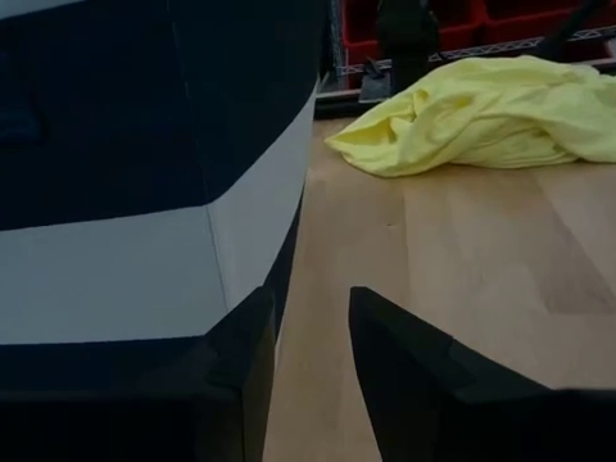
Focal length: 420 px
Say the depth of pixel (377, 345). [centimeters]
8.5 cm.
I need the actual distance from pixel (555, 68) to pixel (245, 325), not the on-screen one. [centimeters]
56.5 cm
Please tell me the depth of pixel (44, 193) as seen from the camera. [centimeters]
13.9 cm from the camera.
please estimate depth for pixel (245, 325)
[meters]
Approximately 0.080 m.
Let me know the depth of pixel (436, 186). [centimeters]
Depth: 46.5 cm.
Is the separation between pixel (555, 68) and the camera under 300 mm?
no
